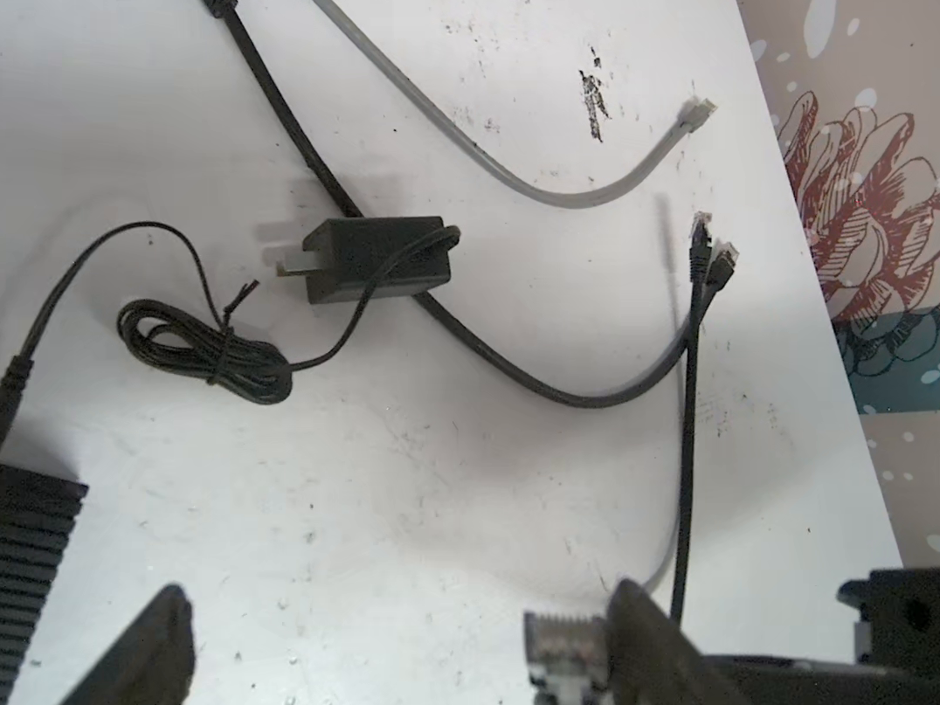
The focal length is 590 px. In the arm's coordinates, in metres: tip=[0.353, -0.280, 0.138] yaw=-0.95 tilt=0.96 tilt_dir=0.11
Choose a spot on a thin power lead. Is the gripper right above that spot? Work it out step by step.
Thin power lead: pixel (10, 384)
Where the gripper would land: (168, 550)
Gap right in the picture ≈ -0.052 m
Gap up in the picture ≈ 0.044 m
Picture right, in the arm's axes = (cos(yaw), sin(yaw)) = (cos(-0.95), sin(-0.95)) = (0.582, -0.813)
Picture up, in the arm's axes = (-sin(yaw), cos(yaw)) = (0.813, 0.582)
Move = gap right × picture right + gap up × picture up = -0.052 × (0.582, -0.813) + 0.044 × (0.813, 0.582) = (0.006, 0.068) m
Target = tip + move = (0.353, -0.280) + (0.006, 0.068) = (0.359, -0.212) m
Length of the move = √(0.006² + 0.068²) = 0.068 m
Lined up (within 0.02 m)? 0.068 ≥ 0.02, so no
